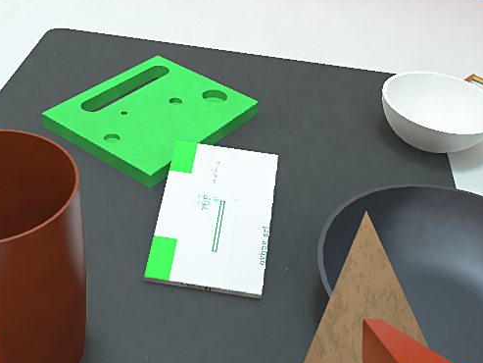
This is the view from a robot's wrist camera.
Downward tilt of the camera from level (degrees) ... 38
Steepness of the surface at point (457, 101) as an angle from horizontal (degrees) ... 61
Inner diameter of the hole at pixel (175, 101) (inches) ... 0.4
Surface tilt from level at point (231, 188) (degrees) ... 15
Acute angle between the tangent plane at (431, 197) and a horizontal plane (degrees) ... 65
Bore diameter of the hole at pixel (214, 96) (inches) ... 0.9
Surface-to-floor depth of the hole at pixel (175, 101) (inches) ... 0.2
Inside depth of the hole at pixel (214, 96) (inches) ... 0.3
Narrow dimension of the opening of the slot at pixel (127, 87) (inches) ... 0.7
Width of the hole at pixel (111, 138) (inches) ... 0.5
